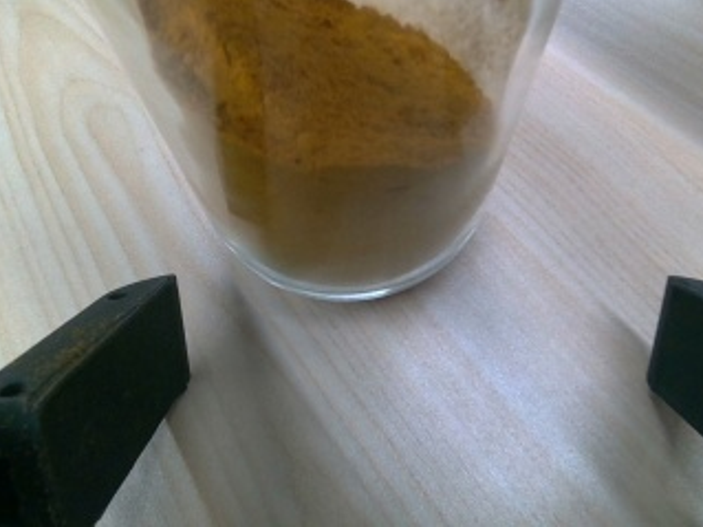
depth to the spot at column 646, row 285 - 12.0 centimetres
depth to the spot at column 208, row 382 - 11.5 centimetres
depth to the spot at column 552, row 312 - 11.8 centimetres
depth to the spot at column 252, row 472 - 10.6 centimetres
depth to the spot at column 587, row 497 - 10.0 centimetres
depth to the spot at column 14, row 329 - 12.4 centimetres
